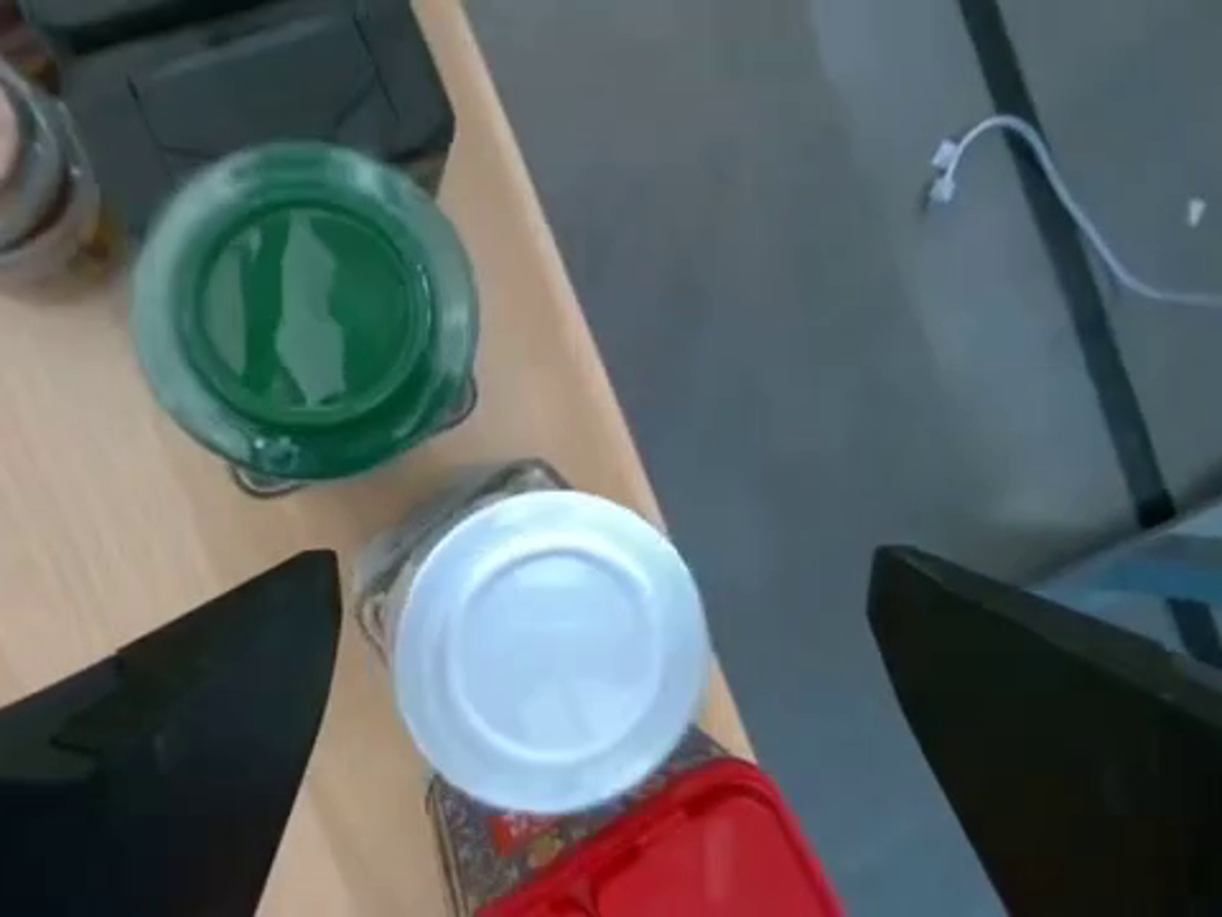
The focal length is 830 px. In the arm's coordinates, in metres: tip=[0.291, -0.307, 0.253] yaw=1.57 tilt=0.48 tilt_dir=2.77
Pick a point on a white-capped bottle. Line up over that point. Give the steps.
White-capped bottle: pixel (548, 635)
Going straight down, the gripper lands at: (602, 588)
Gap right in the image ≈ -0.008 m
Gap up in the image ≈ -0.007 m
Image right, in the arm's axes = (cos(yaw), sin(yaw)) = (cos(1.57), sin(1.57)) = (0.001, 1.000)
Image up, in the arm's axes = (-sin(yaw), cos(yaw)) = (-1.000, 0.001)
Move = gap right · image right + gap up · image up = -0.008 · (0.001, 1.000) + (-0.007) · (-1.000, 0.001) = (0.007, -0.008) m
Target = tip + move = (0.291, -0.307) + (0.007, -0.008) = (0.298, -0.315) m
Length of the move = √(0.007² + (-0.008)²) = 0.011 m
Lined up to begin with (within 0.02 m)? 0.011 < 0.02, so yes
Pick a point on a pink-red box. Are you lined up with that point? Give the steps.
Pink-red box: pixel (675, 854)
Going straight down, the gripper lands at: (602, 588)
Gap right in the image ≈ 0.022 m
Gap up in the image ≈ -0.049 m
Image right, in the arm's axes = (cos(yaw), sin(yaw)) = (cos(1.57), sin(1.57)) = (0.001, 1.000)
Image up, in the arm's axes = (-sin(yaw), cos(yaw)) = (-1.000, 0.001)
Move = gap right · image right + gap up · image up = 0.022 · (0.001, 1.000) + (-0.049) · (-1.000, 0.001) = (0.049, 0.022) m
Target = tip + move = (0.291, -0.307) + (0.049, 0.022) = (0.340, -0.285) m
Length of the move = √(0.049² + 0.022²) = 0.054 m
Lined up (within 0.02 m)? 0.054 ≥ 0.02, so no
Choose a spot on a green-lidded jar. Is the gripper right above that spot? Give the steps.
Green-lidded jar: pixel (304, 312)
Going straight down, the gripper lands at: (602, 588)
Gap right in the image ≈ -0.041 m
Gap up in the image ≈ 0.036 m
Image right, in the arm's axes = (cos(yaw), sin(yaw)) = (cos(1.57), sin(1.57)) = (0.001, 1.000)
Image up, in the arm's axes = (-sin(yaw), cos(yaw)) = (-1.000, 0.001)
Move = gap right · image right + gap up · image up = -0.041 · (0.001, 1.000) + 0.036 · (-1.000, 0.001) = (-0.036, -0.041) m
Target = tip + move = (0.291, -0.307) + (-0.036, -0.041) = (0.255, -0.348) m
Length of the move = √((-0.036)² + (-0.041)²) = 0.055 m
Lined up (within 0.02 m)? 0.055 ≥ 0.02, so no
